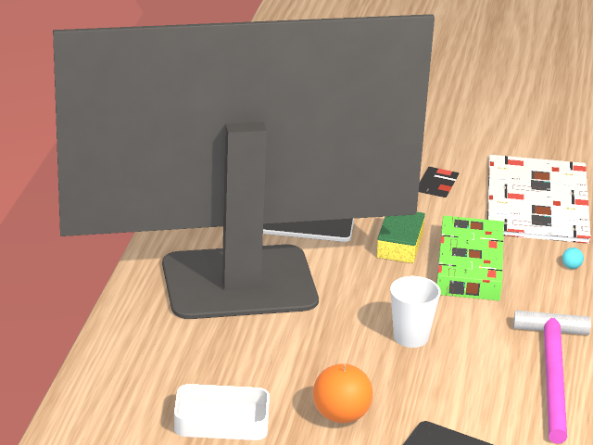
Input: So is the hammer at pixel [553, 360] further from the camera than 500 centimetres, would you say?
Output: No.
Input: Please report the distance between the lens and pixel [397, 239]. (in centimetres)
Output: 271
Input: Which object lies further away from the lens, the card at pixel [437, 182] or the monitor at pixel [240, 142]?
Output: card
Input: Looking at this photo, is pixel [50, 119] or the ball at pixel [573, 258] farther from where the picture was taken?
Output: pixel [50, 119]
Input: Estimate how far from the lens pixel [71, 230] is. (in centimetres)
Output: 255
Input: Please give distance of the card at pixel [437, 182] from the ball at pixel [573, 258]. (in centimetres)
Output: 32
Input: Pixel [586, 240] is how far from the camera? (in centimetres)
Output: 279
Input: Estimate depth: pixel [61, 111]. (in centimetres)
Output: 244
